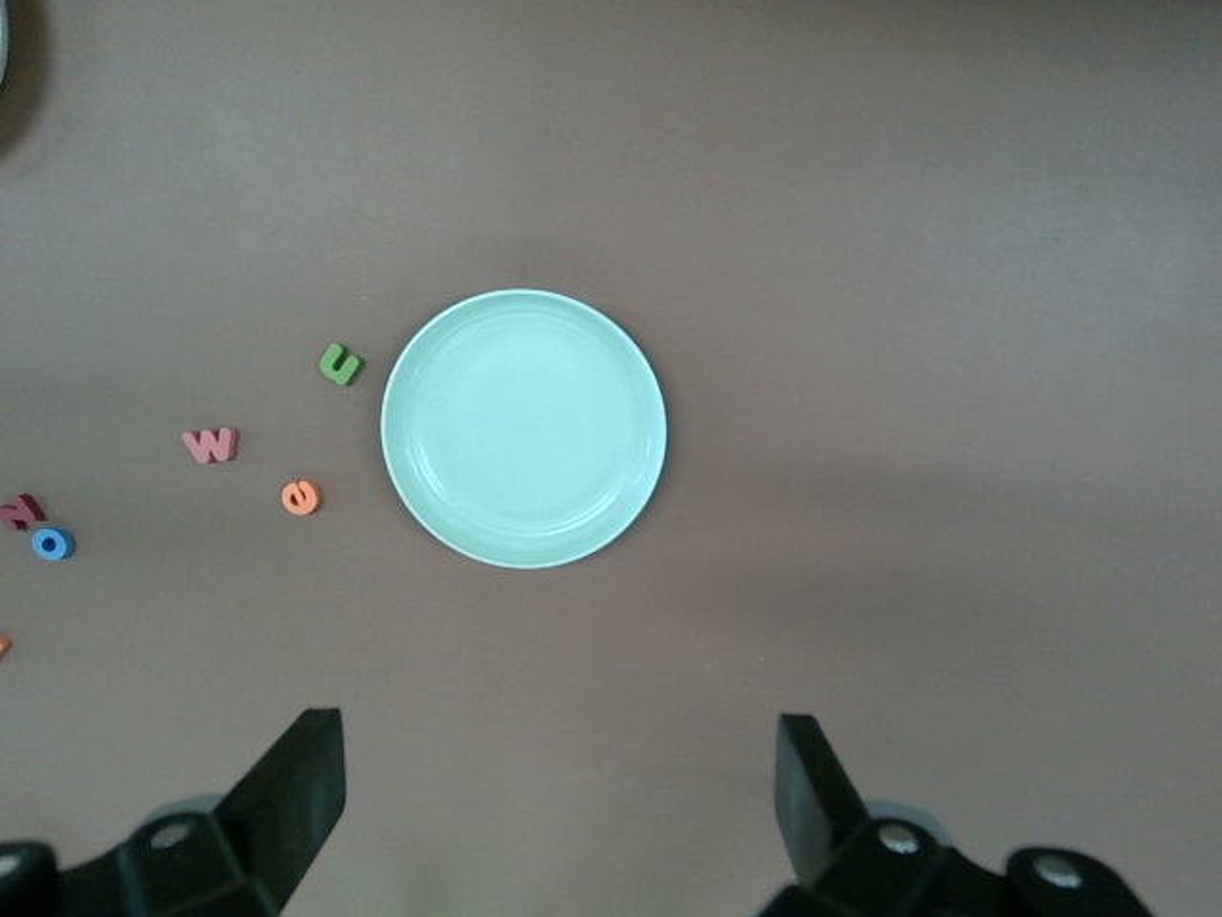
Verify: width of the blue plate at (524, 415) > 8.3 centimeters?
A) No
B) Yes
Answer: B
